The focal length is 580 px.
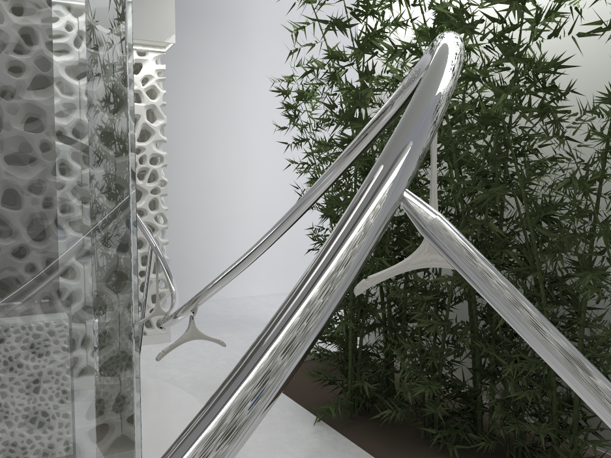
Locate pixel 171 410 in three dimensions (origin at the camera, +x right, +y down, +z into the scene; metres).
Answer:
(-0.90, 1.22, 3.86)

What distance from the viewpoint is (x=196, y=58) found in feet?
28.1

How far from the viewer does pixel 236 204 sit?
29.4 feet

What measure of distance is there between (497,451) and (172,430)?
6.71 ft

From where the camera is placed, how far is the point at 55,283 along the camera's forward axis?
1.40m

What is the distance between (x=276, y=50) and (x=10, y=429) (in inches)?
333

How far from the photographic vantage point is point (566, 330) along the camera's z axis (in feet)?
10.5

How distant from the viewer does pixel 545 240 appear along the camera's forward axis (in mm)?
3315

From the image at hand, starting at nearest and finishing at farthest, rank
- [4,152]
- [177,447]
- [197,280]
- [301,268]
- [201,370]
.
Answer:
[177,447] < [4,152] < [201,370] < [197,280] < [301,268]

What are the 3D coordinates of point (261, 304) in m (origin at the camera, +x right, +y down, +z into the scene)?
(-0.65, 1.10, 8.42)

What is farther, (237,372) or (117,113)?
(117,113)

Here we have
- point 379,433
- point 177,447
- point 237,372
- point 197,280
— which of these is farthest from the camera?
point 197,280

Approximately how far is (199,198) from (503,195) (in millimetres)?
6028

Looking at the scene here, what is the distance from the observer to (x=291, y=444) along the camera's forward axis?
3.68m

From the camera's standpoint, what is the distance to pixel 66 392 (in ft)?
4.67

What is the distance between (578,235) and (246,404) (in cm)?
294

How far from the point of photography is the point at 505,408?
3.43 metres

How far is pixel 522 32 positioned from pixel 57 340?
147 inches

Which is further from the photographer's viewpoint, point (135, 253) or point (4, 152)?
point (135, 253)

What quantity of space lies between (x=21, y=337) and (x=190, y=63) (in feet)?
25.3

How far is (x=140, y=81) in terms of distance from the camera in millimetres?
6024

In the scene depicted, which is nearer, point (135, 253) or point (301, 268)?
point (135, 253)

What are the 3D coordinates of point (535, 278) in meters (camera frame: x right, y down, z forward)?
(1.34, 0.29, 3.38)
